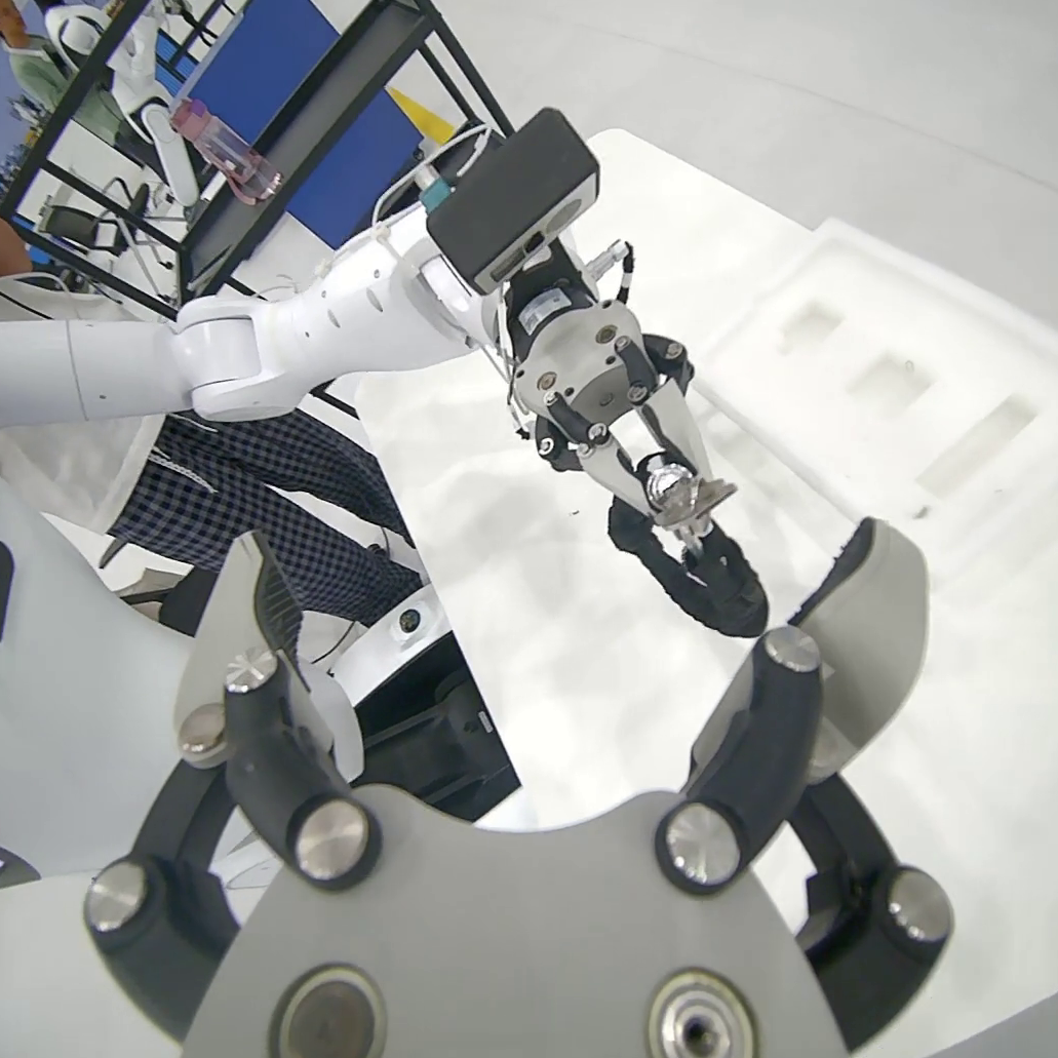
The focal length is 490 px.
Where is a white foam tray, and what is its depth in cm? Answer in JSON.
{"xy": [931, 408], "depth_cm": 38.6}
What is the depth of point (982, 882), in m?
0.305
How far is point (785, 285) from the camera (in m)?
0.474
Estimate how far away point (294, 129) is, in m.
0.953
